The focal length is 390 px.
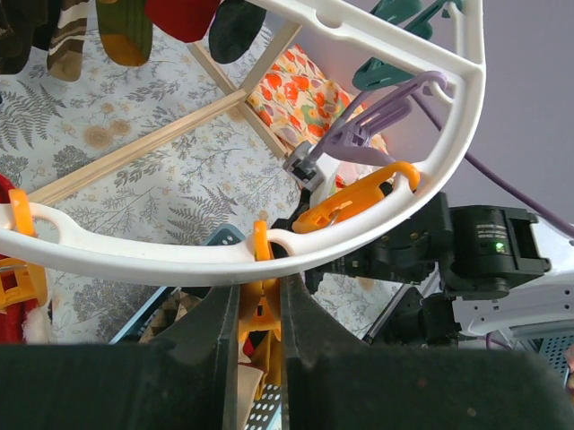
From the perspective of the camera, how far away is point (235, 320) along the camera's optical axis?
8.7 centimetres

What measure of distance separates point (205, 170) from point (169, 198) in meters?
0.09

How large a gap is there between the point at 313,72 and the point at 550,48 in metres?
0.44

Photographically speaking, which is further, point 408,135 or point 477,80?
point 408,135

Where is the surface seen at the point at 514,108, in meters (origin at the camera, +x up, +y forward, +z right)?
(0.198, 0.735, 0.422)

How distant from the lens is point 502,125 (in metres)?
0.76

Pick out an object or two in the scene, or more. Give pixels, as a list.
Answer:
- big white hanger (137, 258)
- orange clip (260, 313)

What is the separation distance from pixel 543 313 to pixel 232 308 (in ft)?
1.81

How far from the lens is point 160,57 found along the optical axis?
0.68m

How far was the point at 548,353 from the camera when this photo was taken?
35.30 inches

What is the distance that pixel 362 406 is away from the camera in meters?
0.03

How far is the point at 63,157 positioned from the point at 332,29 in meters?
0.49

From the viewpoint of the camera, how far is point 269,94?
0.76m

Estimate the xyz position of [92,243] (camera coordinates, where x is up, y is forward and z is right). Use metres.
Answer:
(-0.007, 0.093, -0.048)

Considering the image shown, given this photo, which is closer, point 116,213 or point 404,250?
point 404,250

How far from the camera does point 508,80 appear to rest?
2.352 ft

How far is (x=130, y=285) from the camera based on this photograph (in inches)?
19.98

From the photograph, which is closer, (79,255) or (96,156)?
(79,255)
